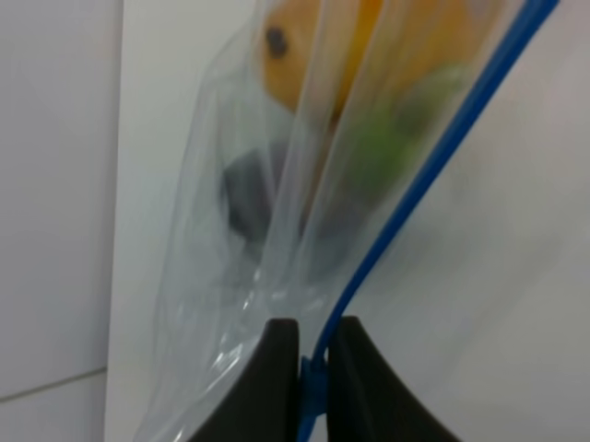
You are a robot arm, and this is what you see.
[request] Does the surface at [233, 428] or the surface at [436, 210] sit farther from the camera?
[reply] The surface at [436, 210].
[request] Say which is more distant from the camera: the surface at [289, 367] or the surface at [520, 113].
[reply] The surface at [520, 113].
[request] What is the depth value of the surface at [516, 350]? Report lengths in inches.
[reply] 7.2 in.
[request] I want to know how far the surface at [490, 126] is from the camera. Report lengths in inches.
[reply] 7.3 in.
